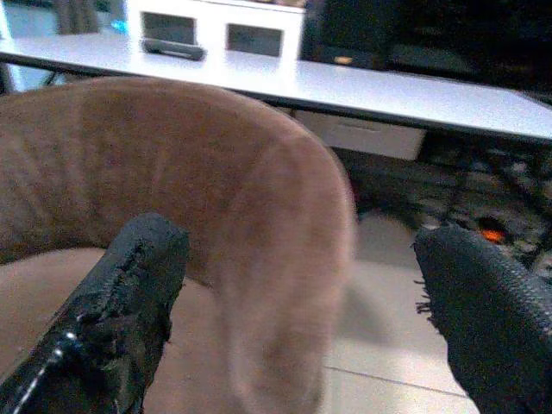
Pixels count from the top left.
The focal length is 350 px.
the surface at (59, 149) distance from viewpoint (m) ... 0.700
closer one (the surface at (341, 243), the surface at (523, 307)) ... surface at (523, 307)
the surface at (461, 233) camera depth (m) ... 0.092
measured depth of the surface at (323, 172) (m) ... 0.556
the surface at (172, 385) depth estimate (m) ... 0.507
